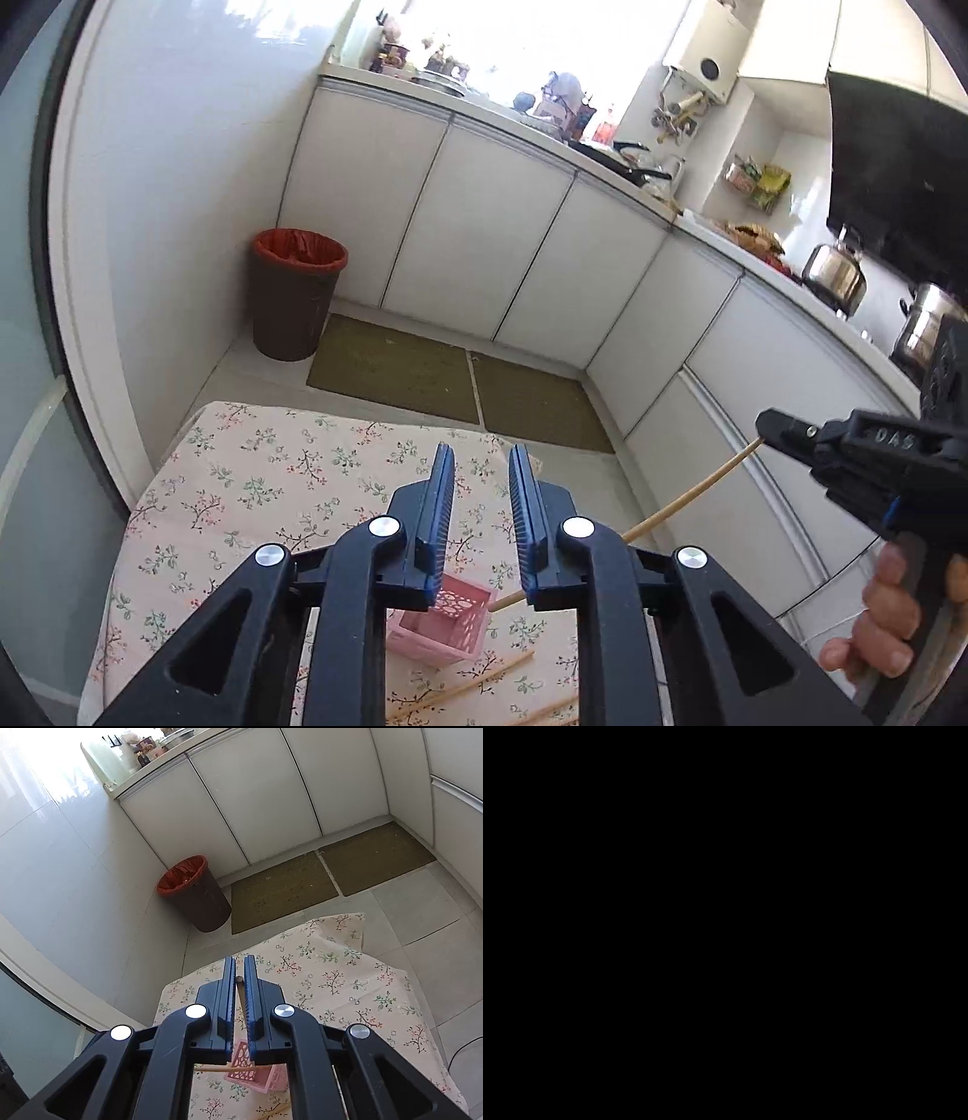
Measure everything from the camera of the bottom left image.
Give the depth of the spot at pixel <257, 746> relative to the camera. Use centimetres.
about 78.9 centimetres

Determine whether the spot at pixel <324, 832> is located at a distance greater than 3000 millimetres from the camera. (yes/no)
no

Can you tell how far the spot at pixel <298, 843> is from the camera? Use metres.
about 1.141 metres

